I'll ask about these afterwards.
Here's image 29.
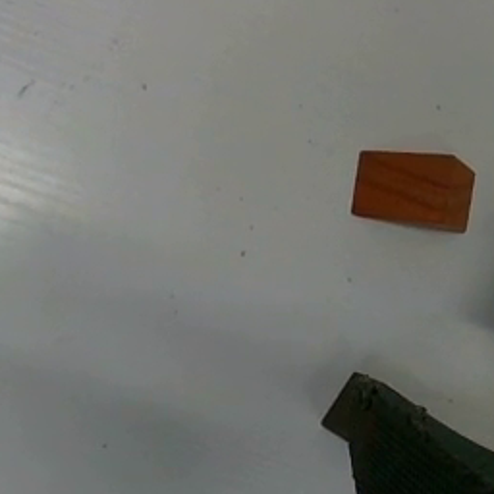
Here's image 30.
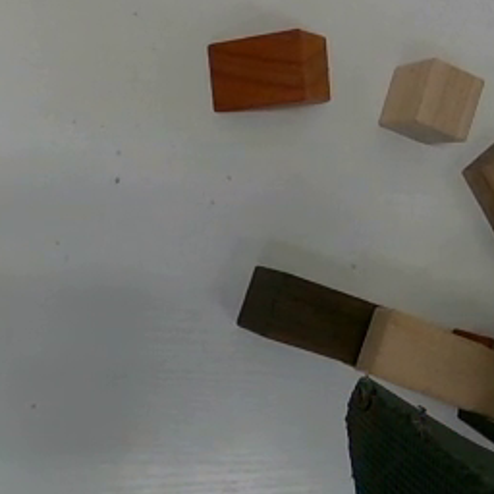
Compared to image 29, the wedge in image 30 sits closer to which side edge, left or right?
left
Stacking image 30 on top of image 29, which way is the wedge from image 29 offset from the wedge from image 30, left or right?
right
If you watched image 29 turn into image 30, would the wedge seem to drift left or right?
left
